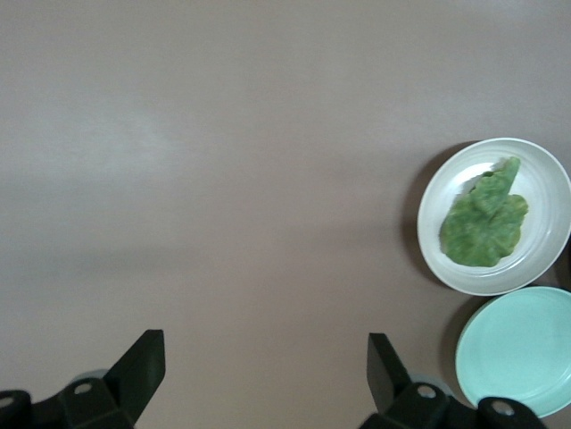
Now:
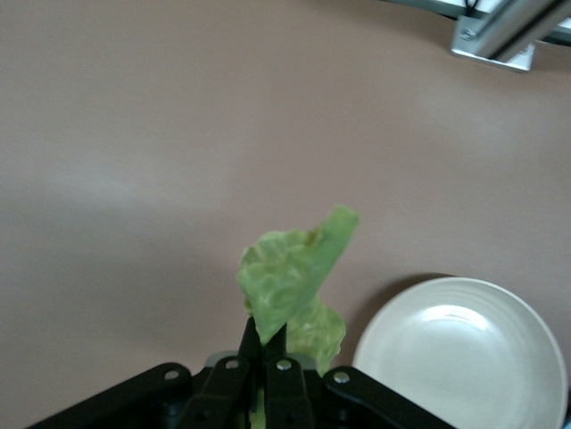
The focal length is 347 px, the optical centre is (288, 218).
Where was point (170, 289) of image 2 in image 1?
[296, 206]
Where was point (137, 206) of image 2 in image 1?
[249, 149]
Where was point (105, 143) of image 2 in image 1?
[204, 105]
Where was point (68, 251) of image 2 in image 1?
[207, 202]
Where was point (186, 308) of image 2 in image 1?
[313, 216]
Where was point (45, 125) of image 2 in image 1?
[149, 105]
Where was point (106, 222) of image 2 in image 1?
[229, 170]
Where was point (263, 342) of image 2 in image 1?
on the gripper
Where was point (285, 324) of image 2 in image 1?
moved
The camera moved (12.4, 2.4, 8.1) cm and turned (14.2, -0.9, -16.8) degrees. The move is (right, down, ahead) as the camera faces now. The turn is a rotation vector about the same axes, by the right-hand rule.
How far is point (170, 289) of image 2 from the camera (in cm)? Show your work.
In image 1: (296, 206)
Lens distortion: small
Without the rotation = (296, 206) rotated by (-14.2, 0.9, 16.8) degrees = (292, 296)
Parallax in x = 292 - 170 = 122 px
Pixels from centre = 292 - 288 = 4 px
Depth = (focal length × move right - pixels from centre × move ahead) / parallax = (347 × 12.4 - 4 × 8.1) / 122 = (4302.8 - 32.4) / 122 = 4270.4 / 122 = 35.0 cm
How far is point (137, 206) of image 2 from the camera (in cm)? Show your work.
In image 1: (249, 149)
Lens distortion: small
Without the rotation = (249, 149) rotated by (-14.2, 0.9, 16.8) degrees = (264, 227)
Parallax in x = 264 - 137 = 127 px
Pixels from centre = 264 - 288 = -24 px
Depth = (focal length × move right - pixels from centre × move ahead) / parallax = (347 × 12.4 - (-24) × 8.1) / 127 = (4302.8 - (-194.4)) / 127 = 4497.2 / 127 = 35.4 cm
